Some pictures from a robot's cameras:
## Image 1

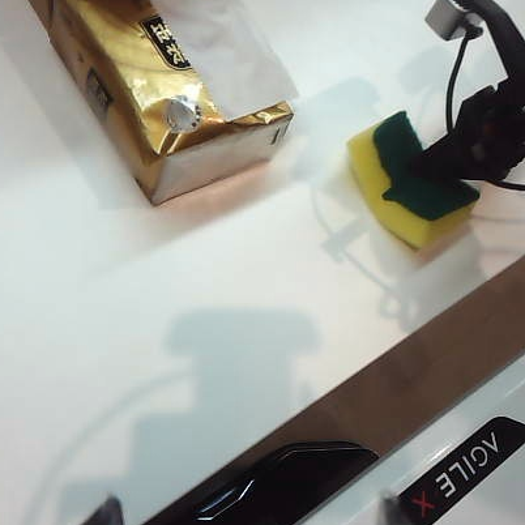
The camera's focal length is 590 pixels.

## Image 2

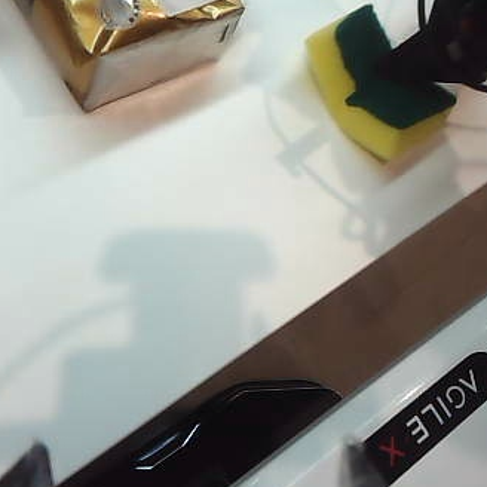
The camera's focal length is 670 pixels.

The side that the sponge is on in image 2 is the right.
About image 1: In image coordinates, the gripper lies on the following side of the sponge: left.
